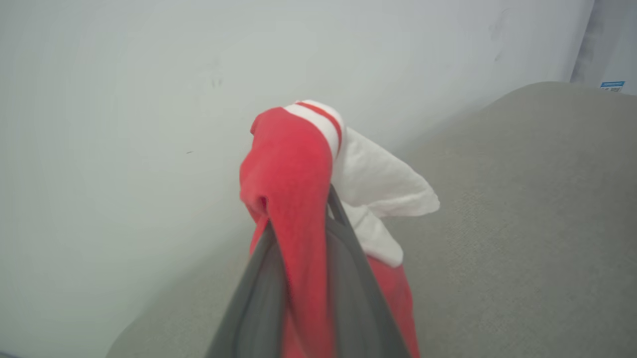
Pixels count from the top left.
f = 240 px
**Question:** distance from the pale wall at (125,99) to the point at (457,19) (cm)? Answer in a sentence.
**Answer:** The Euclidean distance from the pale wall at (125,99) to the point at (457,19) measures 66.2 centimetres.

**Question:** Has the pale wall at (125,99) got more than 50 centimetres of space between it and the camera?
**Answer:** No

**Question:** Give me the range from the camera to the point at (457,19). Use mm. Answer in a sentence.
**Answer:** Looking through the camera, the point at (457,19) is about 520 millimetres away.

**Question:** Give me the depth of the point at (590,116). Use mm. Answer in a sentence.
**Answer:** The distance between the lens and the point at (590,116) is 459 millimetres.

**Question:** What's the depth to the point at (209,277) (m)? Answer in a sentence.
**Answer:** The point at (209,277) lies at roughly 0.416 metres from the camera.

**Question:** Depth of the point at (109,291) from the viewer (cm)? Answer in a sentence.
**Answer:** Relative to the camera, the point at (109,291) sits at a depth of 52.0 centimetres.

